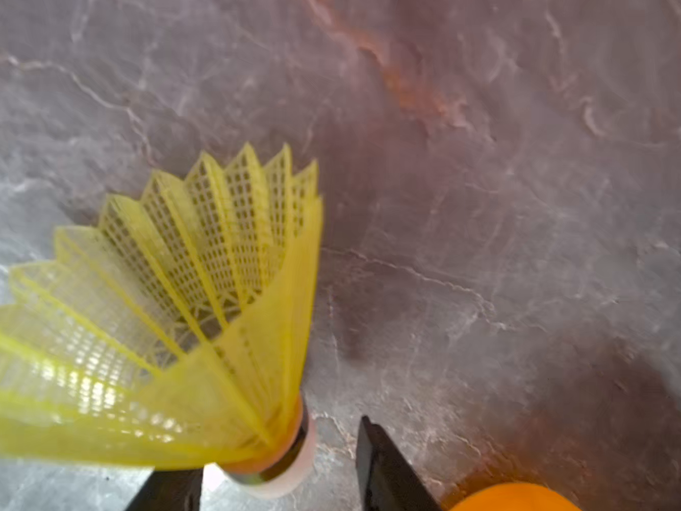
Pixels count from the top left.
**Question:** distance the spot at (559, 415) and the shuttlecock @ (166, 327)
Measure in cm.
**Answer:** The distance is about 15.8 cm.

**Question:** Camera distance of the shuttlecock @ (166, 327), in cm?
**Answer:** Maybe 8.6 cm.

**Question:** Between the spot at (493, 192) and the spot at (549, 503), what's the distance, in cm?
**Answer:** Roughly 10.9 cm.

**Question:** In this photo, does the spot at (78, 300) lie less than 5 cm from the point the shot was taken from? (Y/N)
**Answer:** N.

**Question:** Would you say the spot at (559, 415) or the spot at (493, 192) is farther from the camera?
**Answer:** The spot at (559, 415) is more distant.

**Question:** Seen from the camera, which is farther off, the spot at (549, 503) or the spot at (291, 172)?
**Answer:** The spot at (549, 503).

